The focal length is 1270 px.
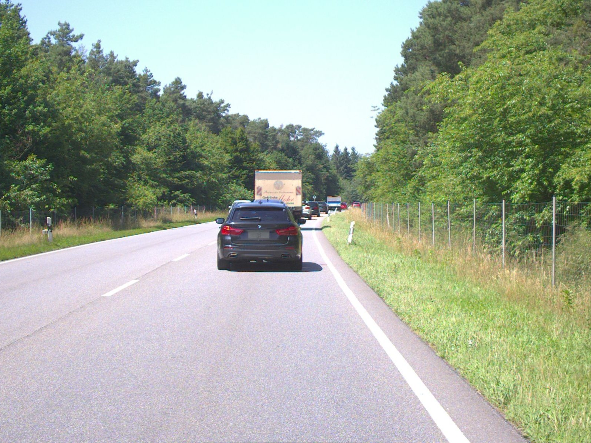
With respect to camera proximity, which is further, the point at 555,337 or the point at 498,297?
the point at 498,297

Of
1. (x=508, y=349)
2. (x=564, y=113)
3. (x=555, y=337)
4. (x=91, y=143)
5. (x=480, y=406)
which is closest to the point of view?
(x=480, y=406)

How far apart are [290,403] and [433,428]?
4.74 ft

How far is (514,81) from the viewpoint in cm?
3761

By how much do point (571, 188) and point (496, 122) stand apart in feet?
13.1

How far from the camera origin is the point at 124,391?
10101 millimetres

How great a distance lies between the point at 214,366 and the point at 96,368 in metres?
1.06

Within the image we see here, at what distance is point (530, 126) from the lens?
131 feet

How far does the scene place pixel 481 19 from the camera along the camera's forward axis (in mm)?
80059

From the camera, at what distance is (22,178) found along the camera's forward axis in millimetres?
56418

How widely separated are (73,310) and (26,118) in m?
51.3

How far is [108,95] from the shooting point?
7095 cm

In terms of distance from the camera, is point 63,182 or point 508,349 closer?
point 508,349

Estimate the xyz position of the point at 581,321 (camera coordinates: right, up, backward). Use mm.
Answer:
(3417, -1185, -15185)

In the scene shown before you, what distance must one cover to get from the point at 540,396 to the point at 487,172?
29.3m

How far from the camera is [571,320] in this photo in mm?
15145

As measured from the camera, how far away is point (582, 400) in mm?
9296

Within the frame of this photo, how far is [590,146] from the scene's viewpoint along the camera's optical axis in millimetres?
37267

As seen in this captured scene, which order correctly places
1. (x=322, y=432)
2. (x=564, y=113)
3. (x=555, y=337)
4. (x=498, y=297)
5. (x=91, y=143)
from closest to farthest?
1. (x=322, y=432)
2. (x=555, y=337)
3. (x=498, y=297)
4. (x=564, y=113)
5. (x=91, y=143)

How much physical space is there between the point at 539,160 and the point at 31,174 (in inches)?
982

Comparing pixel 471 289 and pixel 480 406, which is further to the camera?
pixel 471 289

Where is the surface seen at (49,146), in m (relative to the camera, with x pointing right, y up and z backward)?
(-12.14, 3.68, -62.40)

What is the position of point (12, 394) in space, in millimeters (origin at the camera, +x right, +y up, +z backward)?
(-2200, -1339, -9817)
